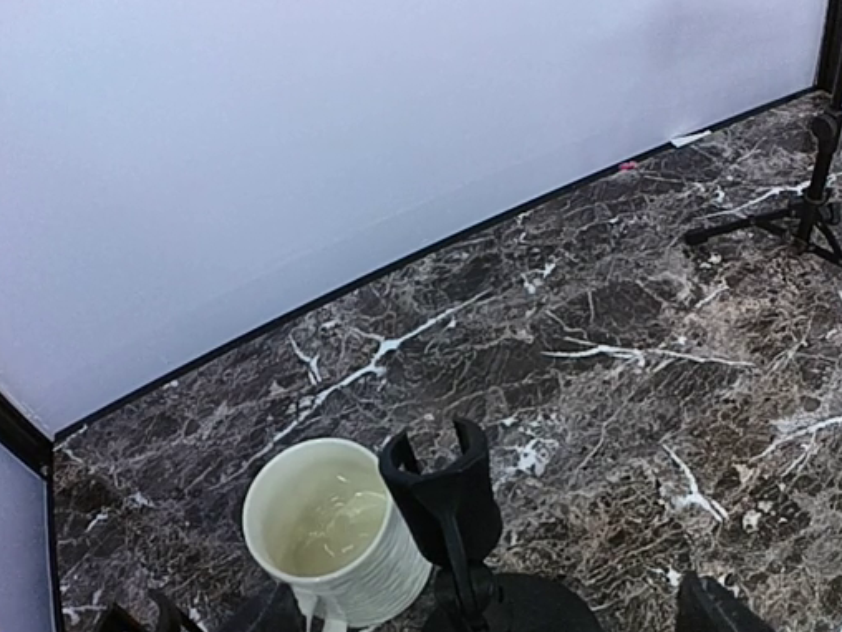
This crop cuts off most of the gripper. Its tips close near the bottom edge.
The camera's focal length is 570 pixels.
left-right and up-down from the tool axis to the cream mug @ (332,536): 10.1 centimeters left and 19.6 centimeters down.
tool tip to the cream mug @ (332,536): 30.0 centimeters.
